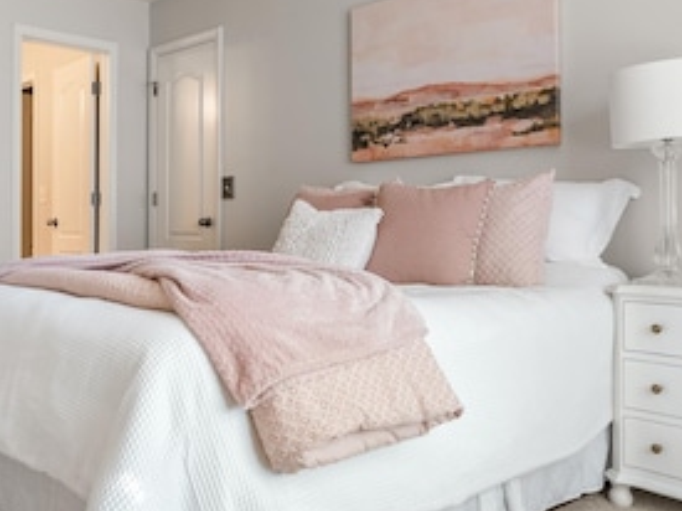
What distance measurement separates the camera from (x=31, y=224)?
610 centimetres

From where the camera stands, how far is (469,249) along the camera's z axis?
2.82 meters

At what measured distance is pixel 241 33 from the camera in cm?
451

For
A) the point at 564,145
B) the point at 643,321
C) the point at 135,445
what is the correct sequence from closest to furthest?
1. the point at 135,445
2. the point at 643,321
3. the point at 564,145

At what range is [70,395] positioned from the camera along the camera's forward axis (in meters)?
1.69

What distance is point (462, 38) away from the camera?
138 inches

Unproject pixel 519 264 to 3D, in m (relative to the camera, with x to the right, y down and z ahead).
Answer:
(0.59, 0.02, 2.77)

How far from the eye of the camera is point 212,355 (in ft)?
5.15

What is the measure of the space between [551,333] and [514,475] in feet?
1.42

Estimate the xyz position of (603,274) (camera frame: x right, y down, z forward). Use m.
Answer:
(0.90, 0.06, 2.87)

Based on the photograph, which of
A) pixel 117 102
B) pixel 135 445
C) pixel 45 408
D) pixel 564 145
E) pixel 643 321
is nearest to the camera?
pixel 135 445

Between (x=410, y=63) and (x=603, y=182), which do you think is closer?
(x=603, y=182)

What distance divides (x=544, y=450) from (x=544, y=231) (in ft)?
2.56

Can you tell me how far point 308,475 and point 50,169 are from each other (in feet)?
15.5

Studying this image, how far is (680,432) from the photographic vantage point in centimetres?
260

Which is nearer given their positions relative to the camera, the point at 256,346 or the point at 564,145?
the point at 256,346

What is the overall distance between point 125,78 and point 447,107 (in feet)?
8.23

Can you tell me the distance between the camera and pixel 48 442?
1.74 metres

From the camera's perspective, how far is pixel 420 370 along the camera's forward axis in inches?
74.0

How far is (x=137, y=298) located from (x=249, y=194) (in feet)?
8.98

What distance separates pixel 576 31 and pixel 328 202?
1.21 meters

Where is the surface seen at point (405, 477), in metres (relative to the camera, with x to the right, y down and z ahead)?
(0.14, 0.53, 1.92)

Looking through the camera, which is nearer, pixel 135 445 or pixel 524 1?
pixel 135 445
